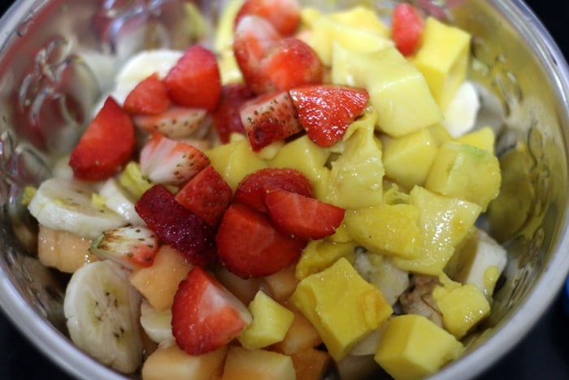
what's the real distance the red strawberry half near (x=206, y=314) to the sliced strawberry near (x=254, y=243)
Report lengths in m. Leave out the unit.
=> 0.027
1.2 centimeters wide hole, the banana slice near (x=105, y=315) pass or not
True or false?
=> False.
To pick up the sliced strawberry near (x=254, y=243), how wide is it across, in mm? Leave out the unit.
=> 25
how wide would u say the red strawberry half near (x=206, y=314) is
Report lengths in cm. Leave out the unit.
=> 2.4
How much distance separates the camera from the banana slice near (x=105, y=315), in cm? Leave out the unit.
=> 27.9
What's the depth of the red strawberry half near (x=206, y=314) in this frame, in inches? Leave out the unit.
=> 10.3
